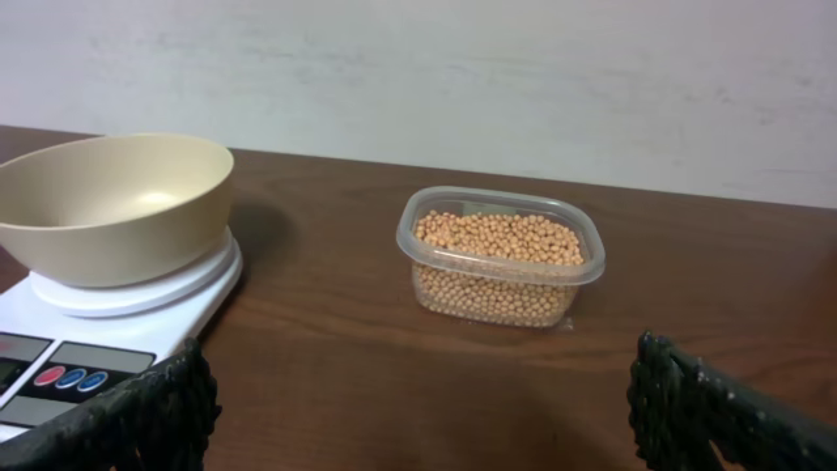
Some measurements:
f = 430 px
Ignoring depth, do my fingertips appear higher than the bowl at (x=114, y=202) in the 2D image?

No.

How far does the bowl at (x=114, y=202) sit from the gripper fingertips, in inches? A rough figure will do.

About 16 inches.

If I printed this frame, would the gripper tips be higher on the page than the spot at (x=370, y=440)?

Yes.

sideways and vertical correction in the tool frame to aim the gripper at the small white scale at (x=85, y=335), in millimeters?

Left 229 millimeters; down 115 millimeters.

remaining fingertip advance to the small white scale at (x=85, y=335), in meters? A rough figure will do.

About 0.16 meters.

